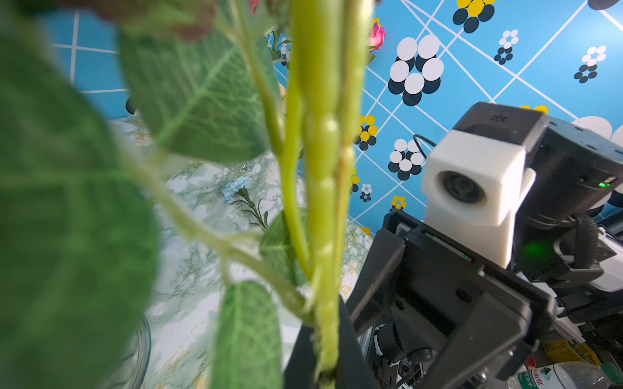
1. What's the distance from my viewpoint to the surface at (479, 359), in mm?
98 millimetres
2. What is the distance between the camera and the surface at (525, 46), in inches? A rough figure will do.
18 inches
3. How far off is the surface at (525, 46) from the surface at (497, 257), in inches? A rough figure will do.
21 inches
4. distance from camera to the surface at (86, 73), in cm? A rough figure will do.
42 centimetres
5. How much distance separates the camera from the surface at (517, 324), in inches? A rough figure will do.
4 inches
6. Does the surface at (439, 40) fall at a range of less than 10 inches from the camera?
no
